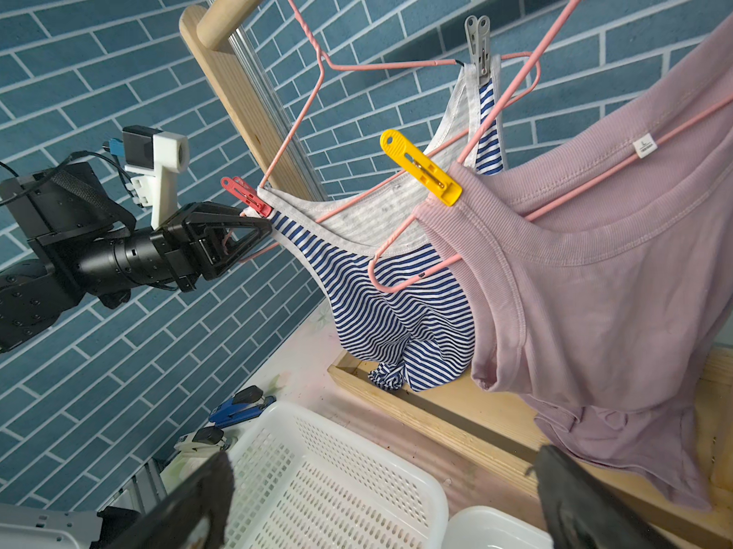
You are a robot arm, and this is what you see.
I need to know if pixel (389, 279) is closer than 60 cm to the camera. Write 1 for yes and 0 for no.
1
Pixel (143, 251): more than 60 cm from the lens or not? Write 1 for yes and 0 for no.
0
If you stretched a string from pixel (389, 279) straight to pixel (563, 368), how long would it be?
21.4 cm
